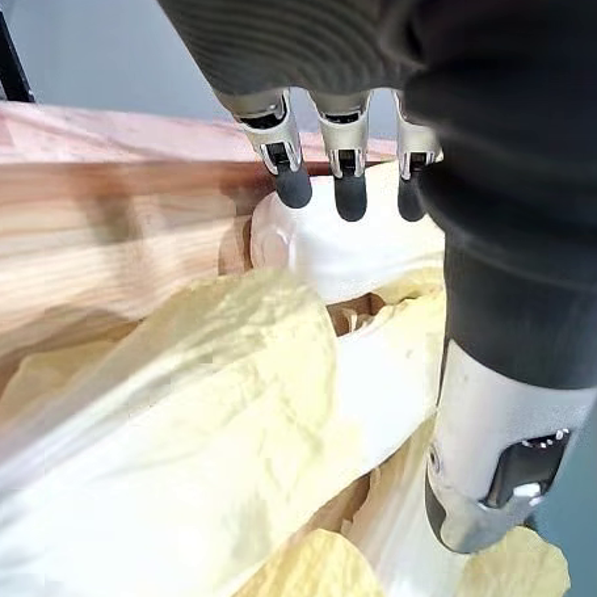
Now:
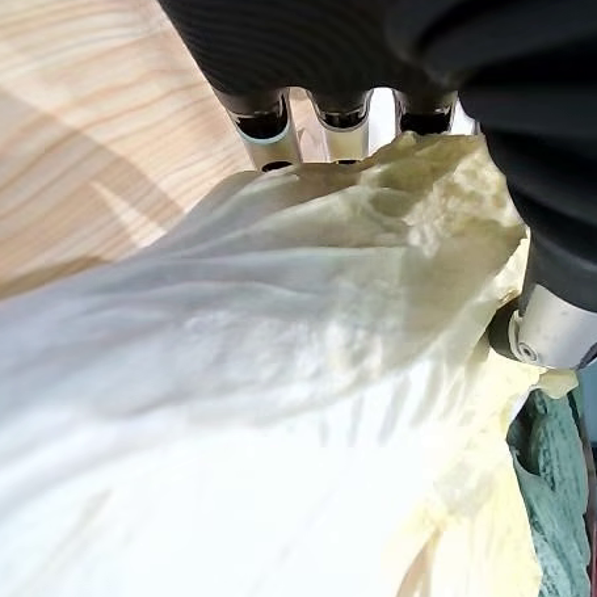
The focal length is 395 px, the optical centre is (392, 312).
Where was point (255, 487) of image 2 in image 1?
out of view
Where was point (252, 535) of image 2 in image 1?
out of view
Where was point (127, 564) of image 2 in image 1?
out of view
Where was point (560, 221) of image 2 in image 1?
on the gripper
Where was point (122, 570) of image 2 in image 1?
out of view
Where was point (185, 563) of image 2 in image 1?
out of view
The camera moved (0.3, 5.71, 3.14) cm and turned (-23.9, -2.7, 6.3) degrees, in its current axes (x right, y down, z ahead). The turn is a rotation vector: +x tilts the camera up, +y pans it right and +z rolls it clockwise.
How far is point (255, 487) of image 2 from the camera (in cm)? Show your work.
In image 1: out of view, so can't triangulate
Depth by eye ≈ 12.5 cm
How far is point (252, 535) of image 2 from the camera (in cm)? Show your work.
In image 1: out of view, so can't triangulate
Depth by eye ≈ 12.5 cm
